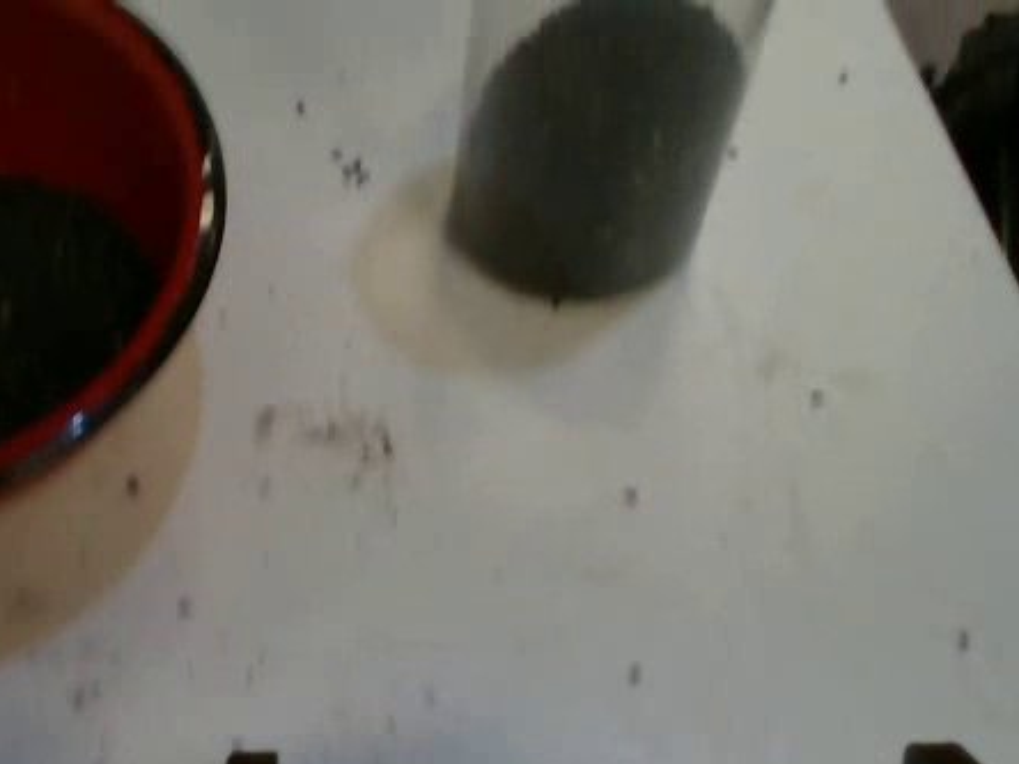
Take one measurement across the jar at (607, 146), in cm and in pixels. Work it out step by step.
True size ≈ 6.3 cm
Edge pixels: (463, 130), (720, 160)
Size in pixels = √((720 - 463)² + (160 - 130)²) = 259 px
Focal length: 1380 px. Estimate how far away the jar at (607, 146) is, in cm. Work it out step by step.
Distance = focal length · true size / size in pixels = 1380 · 6.3 / 259 = 33.6 cm
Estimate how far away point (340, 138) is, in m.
0.39
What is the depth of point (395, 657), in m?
0.31
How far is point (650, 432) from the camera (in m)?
0.34
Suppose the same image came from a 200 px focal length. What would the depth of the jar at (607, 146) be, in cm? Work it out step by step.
Distance = focal length · true size / size in pixels = 200 · 6.3 / 259 = 4.9 cm
